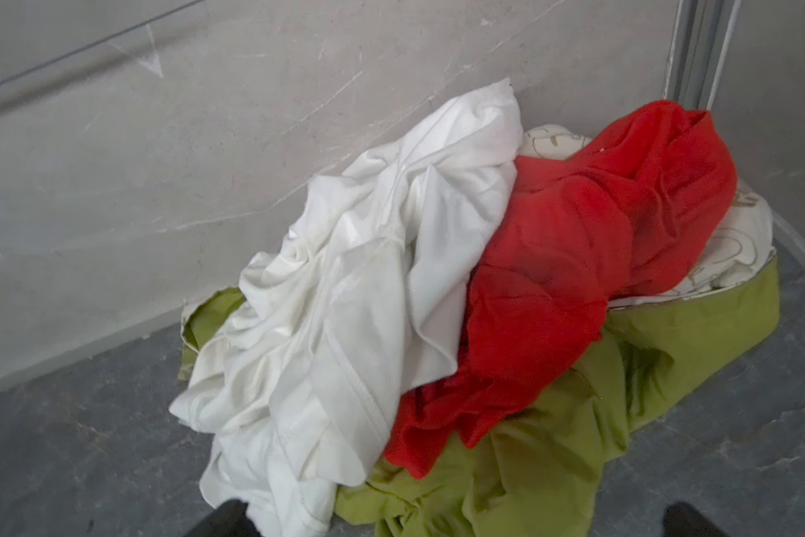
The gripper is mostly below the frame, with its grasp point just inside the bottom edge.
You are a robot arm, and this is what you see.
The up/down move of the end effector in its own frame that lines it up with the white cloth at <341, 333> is 2.2 cm down.
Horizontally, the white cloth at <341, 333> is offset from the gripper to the left.
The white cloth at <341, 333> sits 19.7 cm from the camera.
